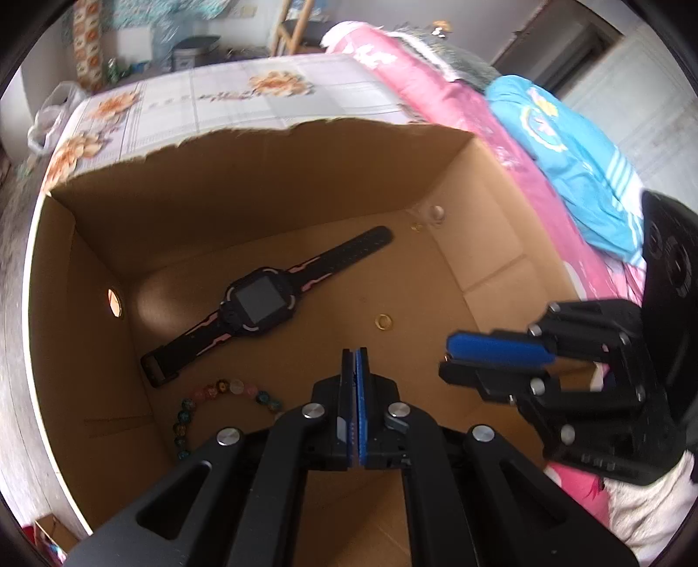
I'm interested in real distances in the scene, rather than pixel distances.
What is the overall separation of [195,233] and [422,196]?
0.713 ft

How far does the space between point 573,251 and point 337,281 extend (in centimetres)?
45.9

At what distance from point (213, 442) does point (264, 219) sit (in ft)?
0.528

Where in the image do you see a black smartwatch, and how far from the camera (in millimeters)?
(262, 301), 181 millimeters

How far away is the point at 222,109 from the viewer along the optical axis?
260mm

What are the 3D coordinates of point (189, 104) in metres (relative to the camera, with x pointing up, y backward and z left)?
(0.261, -0.249, 0.219)

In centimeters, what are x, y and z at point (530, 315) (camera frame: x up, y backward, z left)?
(-1.8, -19.5, -15.8)

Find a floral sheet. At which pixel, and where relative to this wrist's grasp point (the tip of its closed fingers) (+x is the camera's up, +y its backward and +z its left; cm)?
(244,100), offset (30.2, -14.9, 14.4)

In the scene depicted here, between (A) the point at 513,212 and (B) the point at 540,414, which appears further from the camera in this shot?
(A) the point at 513,212

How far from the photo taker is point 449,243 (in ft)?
0.853

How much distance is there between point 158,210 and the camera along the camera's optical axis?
121 mm

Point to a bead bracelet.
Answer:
[218, 388]

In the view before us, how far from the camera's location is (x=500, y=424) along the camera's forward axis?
16.7 centimetres

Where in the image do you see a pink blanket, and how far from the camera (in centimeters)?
[436,87], 39.3 centimeters

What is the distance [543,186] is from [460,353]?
0.523m

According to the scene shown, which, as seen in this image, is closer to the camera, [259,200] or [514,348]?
[514,348]

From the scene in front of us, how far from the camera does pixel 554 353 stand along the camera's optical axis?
0.355ft

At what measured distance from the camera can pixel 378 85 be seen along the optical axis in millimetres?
373

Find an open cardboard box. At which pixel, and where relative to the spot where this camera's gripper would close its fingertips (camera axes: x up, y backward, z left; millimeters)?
(271,175), offset (108, -19, 48)

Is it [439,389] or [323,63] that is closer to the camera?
[439,389]

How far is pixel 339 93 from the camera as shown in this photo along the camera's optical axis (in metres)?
0.344

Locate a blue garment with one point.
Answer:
(567, 144)

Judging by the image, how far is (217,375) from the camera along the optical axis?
16.3cm
